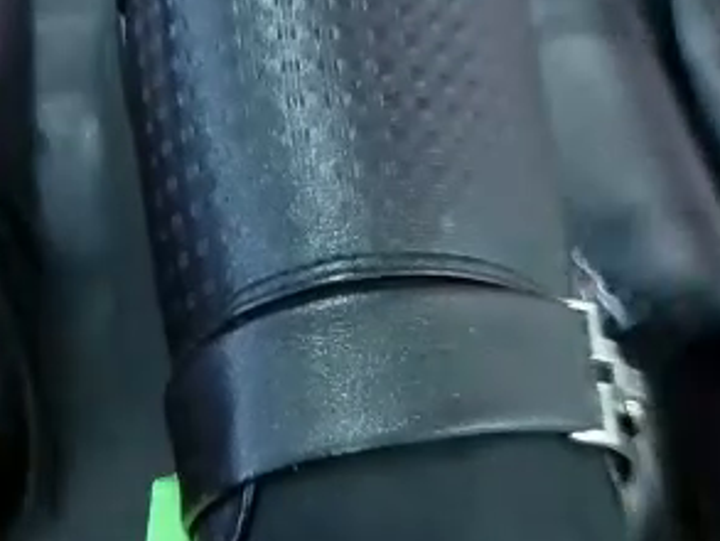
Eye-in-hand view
Taking depth into account, what's the distance between the spot at (119, 279) and the spot at (190, 40)? -> About 19.0 centimetres, straight-line.
Does the spot at (55, 382) or the spot at (190, 40) sit farther from the camera? -> It would be the spot at (55, 382).
hey which is further back, the spot at (563, 43) or the spot at (554, 505) -> That's the spot at (563, 43).
What is the distance between the spot at (55, 382) and the spot at (563, 43), measured point to point? -> ~21.4 centimetres
Relative to the camera, is the spot at (119, 279) farther off than the spot at (517, 394)? -> yes
What's the depth to the spot at (114, 62)? -> I'd say 29.9 centimetres.
